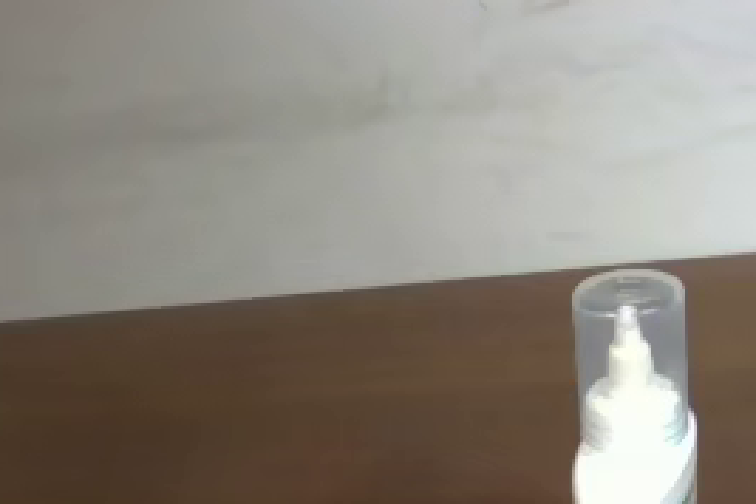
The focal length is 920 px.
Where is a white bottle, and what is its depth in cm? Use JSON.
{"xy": [638, 451], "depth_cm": 24.5}
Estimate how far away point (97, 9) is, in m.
0.598
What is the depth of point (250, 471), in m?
0.478
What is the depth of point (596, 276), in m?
0.626
